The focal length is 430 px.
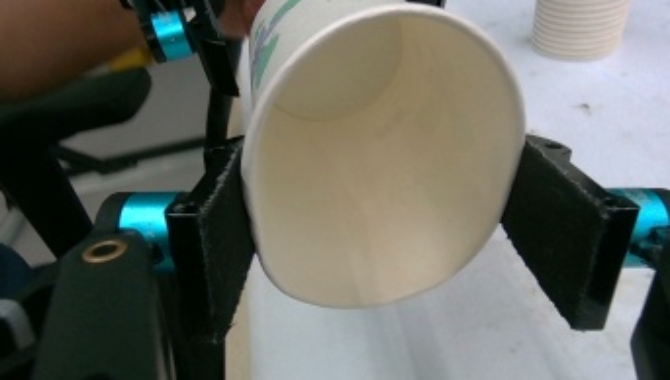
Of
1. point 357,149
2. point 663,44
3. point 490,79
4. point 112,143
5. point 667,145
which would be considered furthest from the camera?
point 112,143

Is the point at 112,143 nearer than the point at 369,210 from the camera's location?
No

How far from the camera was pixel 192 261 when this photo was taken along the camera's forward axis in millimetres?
72

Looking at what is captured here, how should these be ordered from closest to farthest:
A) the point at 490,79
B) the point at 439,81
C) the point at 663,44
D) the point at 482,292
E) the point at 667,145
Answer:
the point at 490,79 < the point at 439,81 < the point at 482,292 < the point at 667,145 < the point at 663,44

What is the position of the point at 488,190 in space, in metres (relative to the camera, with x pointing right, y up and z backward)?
(0.037, 0.000, -0.102)

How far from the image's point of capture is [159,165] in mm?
1570

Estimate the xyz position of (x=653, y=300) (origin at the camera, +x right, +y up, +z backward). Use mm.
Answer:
(54, -19, -71)

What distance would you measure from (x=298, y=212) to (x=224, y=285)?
0.116 feet

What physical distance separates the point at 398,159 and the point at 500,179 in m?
0.038

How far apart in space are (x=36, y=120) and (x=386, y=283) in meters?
0.408

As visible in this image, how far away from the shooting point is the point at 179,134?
5.714 ft

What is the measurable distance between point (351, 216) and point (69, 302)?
0.246 feet

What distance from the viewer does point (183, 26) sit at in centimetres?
13.8

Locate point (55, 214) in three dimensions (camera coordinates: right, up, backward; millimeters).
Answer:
(-307, -27, -476)

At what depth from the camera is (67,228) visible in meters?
0.490

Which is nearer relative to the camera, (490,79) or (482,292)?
(490,79)

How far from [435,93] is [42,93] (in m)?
0.383

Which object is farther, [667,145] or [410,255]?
[667,145]

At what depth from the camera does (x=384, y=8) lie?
75mm

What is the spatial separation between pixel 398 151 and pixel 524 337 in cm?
11.9

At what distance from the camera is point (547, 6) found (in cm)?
35.0

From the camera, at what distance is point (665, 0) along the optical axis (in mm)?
403

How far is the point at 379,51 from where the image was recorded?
5.31 inches
